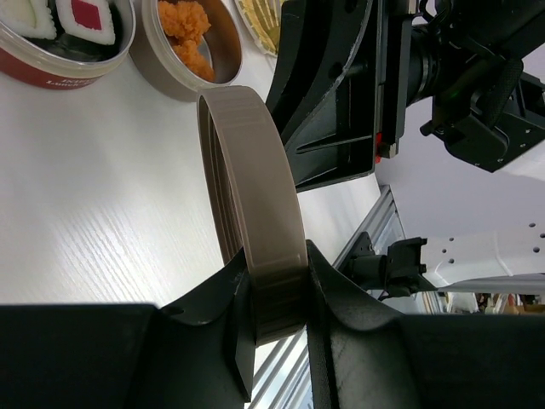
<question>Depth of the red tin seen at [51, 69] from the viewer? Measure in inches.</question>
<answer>Around 8.9 in.</answer>
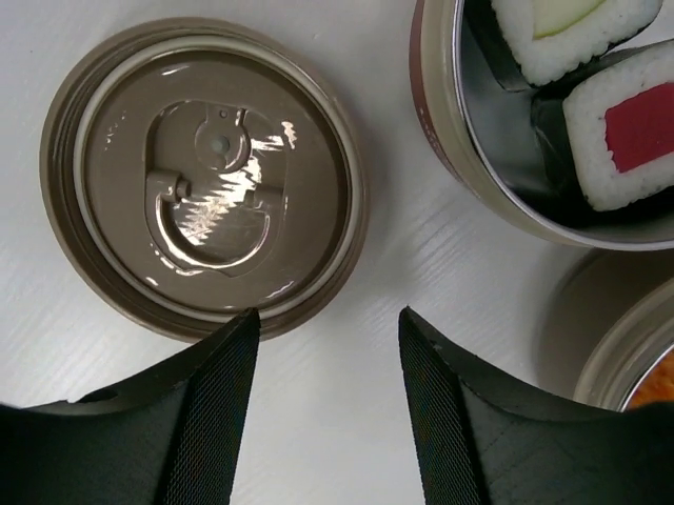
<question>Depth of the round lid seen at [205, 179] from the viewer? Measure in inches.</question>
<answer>Around 6.1 in.</answer>
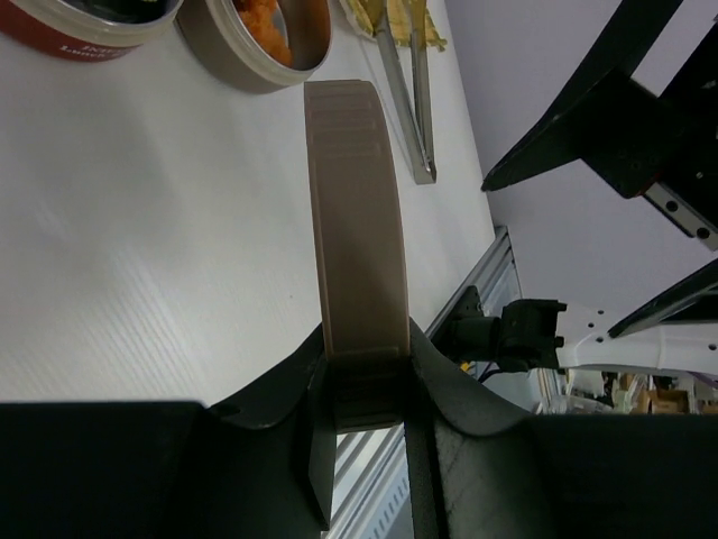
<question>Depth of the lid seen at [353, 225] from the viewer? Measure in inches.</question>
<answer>Around 4.0 in.</answer>
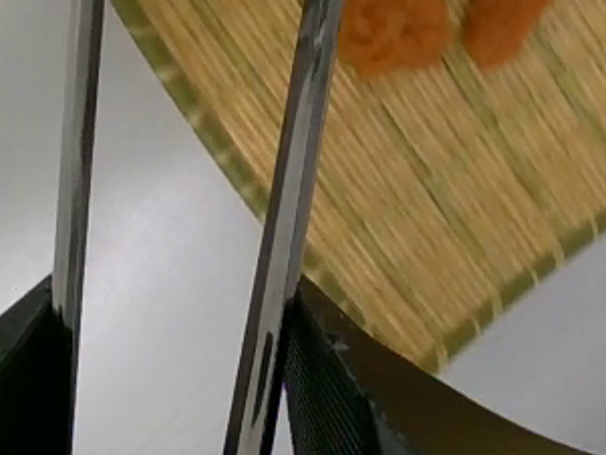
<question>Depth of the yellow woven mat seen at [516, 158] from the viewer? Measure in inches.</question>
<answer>Around 13.1 in.</answer>
